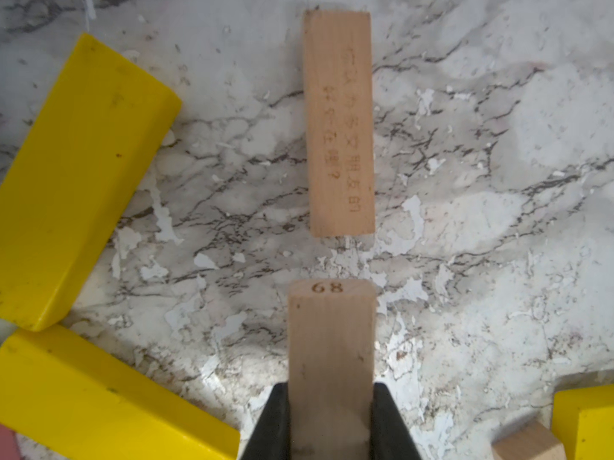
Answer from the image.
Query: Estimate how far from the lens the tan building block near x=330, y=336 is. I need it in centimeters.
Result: 7.2 centimetres
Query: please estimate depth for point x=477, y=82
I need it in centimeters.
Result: 12.2 centimetres
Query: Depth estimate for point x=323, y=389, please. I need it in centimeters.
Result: 7.4 centimetres
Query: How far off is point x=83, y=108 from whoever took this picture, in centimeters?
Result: 9.7 centimetres
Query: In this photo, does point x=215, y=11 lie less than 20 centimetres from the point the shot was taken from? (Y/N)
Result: Y
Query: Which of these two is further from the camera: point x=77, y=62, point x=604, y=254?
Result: Point x=604, y=254
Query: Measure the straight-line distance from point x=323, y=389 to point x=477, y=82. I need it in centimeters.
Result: 13.0 centimetres
